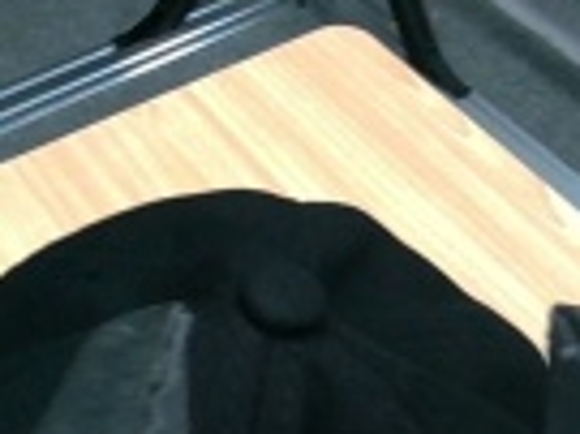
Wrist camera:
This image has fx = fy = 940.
In terms of distance to the camera, which is greater: the spot at (208, 32) or the spot at (242, 345)?
spot at (208, 32)
Say whether the spot at (75, 45) sits closer to the lens than the spot at (259, 345) does.
Nope.
From the viewpoint of this shot, is the spot at (483, 58) under 3000 mm away?
Yep.
How far away from the viewer does the spot at (436, 371) sit? (Unit: mm)
177
What's the camera depth reading for the spot at (294, 414)? (Unit: mm)
154
Kindly provide the distance between the spot at (259, 345) and the spot at (483, 58). (Unit: mm)
1533
Compute the norm of the vector from the spot at (242, 345) to the spot at (294, 414). (Unit: mm)
15
